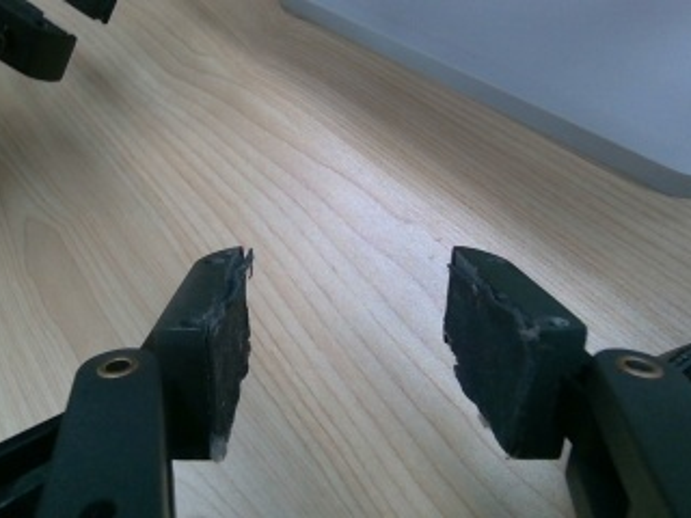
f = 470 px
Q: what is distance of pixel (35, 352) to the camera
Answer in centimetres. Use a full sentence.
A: Along the camera's viewing axis, pixel (35, 352) is 19.6cm out.
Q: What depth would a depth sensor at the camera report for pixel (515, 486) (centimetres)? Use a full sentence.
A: Pixel (515, 486) is at a depth of 14.2cm.
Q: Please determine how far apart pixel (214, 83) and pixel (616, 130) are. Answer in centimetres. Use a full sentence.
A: The distance from pixel (214, 83) to pixel (616, 130) is 18.5cm.
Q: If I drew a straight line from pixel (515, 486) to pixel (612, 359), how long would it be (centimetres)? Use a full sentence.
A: The real-world distance between pixel (515, 486) and pixel (612, 359) is approximately 8.9cm.
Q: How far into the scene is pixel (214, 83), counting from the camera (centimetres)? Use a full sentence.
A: The picture puts pixel (214, 83) at a depth of 24.3cm.
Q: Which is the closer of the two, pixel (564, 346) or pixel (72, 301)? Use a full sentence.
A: Comparing pixel (564, 346) with pixel (72, 301), the nearer to the camera is pixel (564, 346).
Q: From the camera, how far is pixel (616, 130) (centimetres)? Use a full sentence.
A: In this image, the depth of pixel (616, 130) is roughly 17.4cm.
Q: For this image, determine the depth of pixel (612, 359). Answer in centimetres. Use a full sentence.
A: The camera is separated from pixel (612, 359) by 7.1cm.
